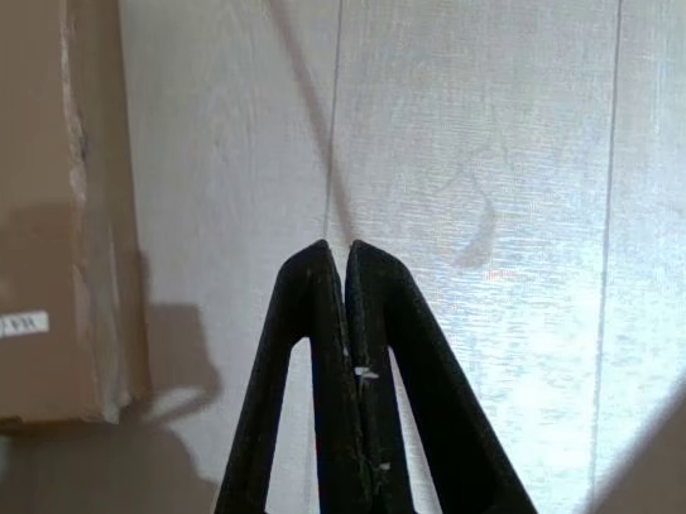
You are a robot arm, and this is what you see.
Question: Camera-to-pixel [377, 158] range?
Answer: about 579 mm

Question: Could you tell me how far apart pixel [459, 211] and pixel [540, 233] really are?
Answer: about 58 mm

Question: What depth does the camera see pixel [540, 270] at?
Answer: about 583 mm

